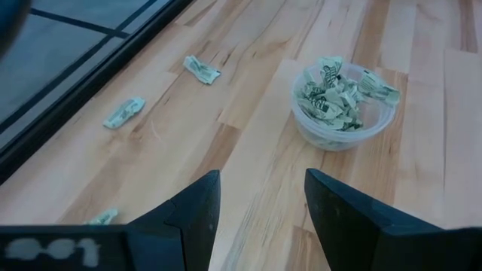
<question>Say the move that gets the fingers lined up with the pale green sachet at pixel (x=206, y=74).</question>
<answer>63 mm left / 22 mm up</answer>
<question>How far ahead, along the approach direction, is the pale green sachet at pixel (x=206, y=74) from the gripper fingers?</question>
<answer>268 mm</answer>
